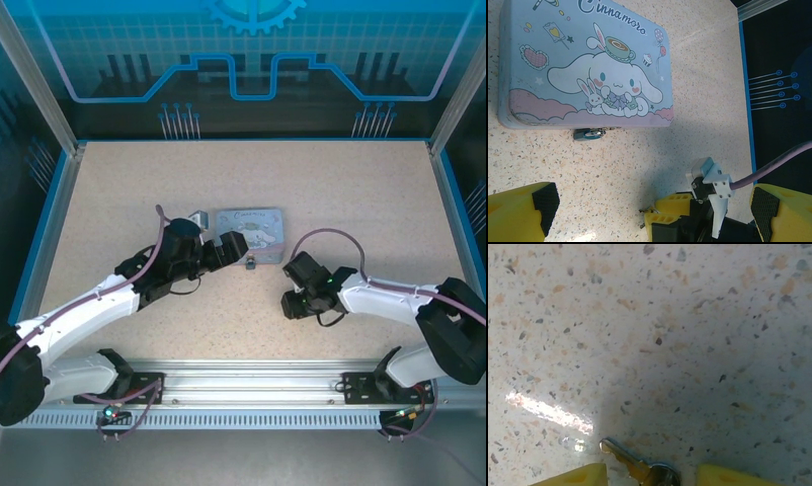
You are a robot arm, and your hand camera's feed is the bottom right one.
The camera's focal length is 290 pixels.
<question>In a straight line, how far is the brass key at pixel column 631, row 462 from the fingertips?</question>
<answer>9 millimeters</answer>
